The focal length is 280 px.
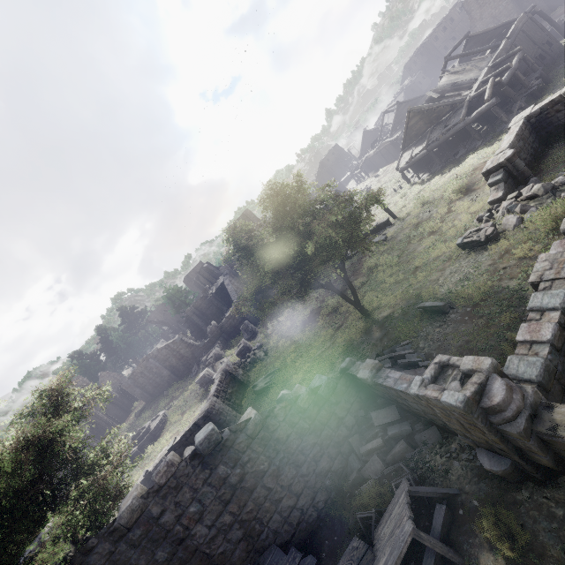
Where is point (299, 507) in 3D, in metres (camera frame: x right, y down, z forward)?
(0.55, 7.20, 9.05)

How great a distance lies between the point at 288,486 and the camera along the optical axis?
9.05 metres

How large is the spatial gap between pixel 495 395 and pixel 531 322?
12.3ft

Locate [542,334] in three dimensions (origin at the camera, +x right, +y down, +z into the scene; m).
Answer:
(6.69, 1.33, 7.27)

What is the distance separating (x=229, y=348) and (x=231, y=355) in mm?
3346

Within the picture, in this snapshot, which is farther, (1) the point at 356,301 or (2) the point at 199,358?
(2) the point at 199,358

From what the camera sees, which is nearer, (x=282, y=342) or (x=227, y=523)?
(x=227, y=523)

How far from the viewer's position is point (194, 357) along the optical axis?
38938 mm

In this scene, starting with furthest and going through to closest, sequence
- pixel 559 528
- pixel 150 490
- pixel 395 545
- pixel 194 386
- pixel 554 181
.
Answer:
pixel 194 386 → pixel 554 181 → pixel 150 490 → pixel 395 545 → pixel 559 528

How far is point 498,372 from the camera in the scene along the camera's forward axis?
5.90m

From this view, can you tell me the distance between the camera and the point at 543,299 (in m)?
7.89

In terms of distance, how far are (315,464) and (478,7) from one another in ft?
220

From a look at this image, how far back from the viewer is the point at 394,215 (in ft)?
90.0

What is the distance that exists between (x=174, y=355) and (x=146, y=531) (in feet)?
109

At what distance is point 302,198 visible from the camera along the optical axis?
15.7m

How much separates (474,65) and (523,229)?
2622 cm

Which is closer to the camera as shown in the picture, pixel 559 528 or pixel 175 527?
pixel 559 528

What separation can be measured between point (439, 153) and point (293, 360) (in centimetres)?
2811

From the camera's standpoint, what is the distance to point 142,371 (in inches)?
1550

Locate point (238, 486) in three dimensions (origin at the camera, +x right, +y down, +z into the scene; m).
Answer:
(-1.33, 6.22, 8.60)

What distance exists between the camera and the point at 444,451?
320 inches

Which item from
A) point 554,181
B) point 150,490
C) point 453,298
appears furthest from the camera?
point 554,181

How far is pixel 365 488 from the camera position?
28.9 feet
